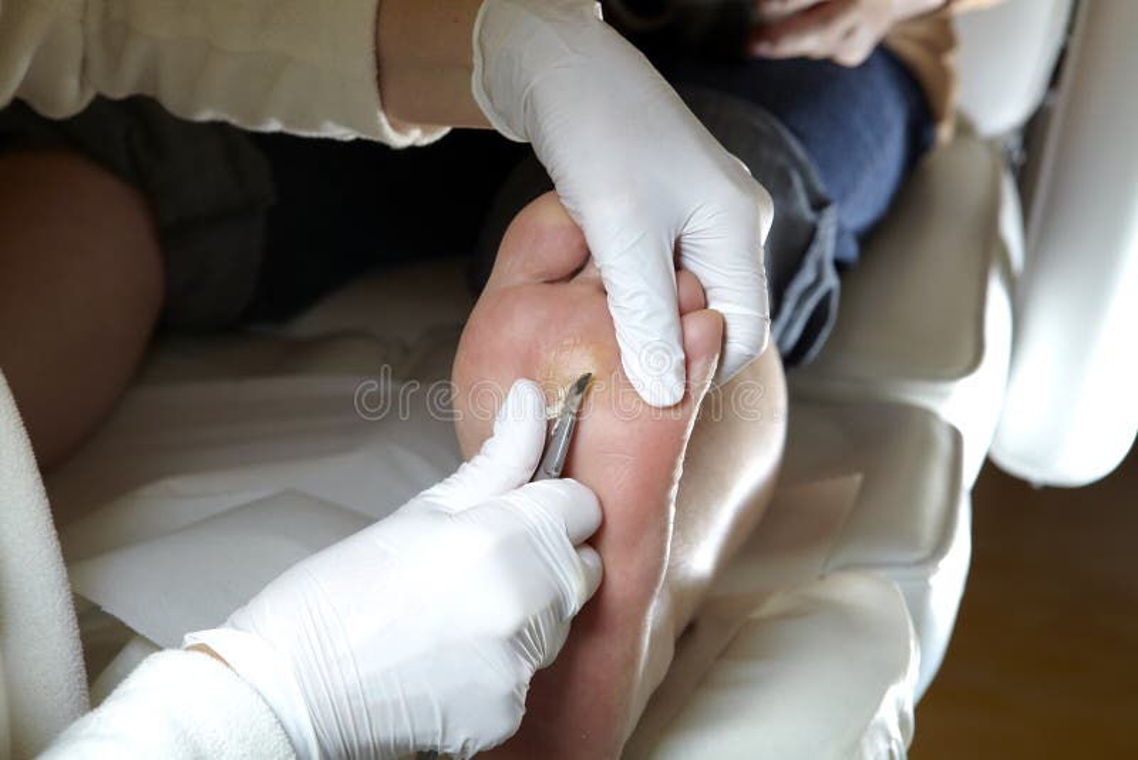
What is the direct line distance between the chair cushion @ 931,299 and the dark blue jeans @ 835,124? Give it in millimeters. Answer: 141
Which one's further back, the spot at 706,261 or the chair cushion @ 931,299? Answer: chair cushion @ 931,299
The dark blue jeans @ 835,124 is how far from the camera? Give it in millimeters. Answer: 1115
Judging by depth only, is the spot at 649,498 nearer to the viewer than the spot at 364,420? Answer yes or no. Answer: Yes
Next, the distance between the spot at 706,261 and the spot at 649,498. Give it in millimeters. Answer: 119
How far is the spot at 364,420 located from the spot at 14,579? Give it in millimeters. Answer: 251
